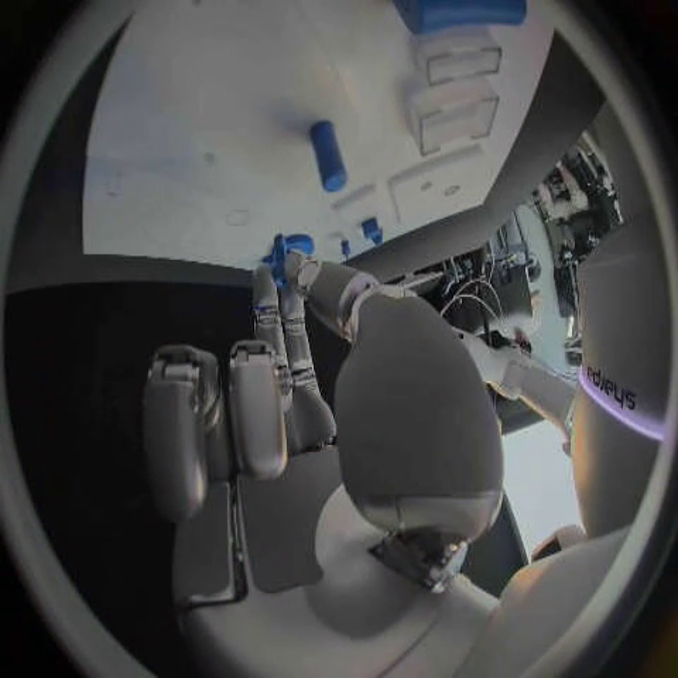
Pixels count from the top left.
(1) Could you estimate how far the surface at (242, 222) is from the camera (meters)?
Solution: Around 0.17 meters.
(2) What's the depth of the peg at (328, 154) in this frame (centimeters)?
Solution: Around 9 centimeters.
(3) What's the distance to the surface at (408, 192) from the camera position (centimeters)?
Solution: Around 19 centimeters.
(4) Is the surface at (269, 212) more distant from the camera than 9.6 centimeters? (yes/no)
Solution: Yes.
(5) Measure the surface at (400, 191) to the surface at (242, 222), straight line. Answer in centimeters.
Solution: Around 18 centimeters.
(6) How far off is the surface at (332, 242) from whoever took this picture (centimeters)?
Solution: Around 28 centimeters.
